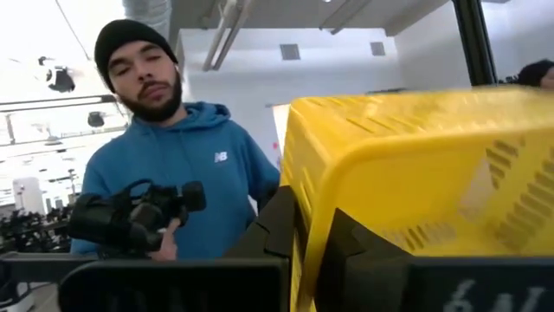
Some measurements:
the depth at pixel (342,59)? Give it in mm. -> 4368 mm
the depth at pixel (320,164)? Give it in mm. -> 78 mm
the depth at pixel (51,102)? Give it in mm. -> 3908 mm
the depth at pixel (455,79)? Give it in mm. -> 4089 mm
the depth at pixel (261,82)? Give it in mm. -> 3903 mm
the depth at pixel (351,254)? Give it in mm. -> 62 mm
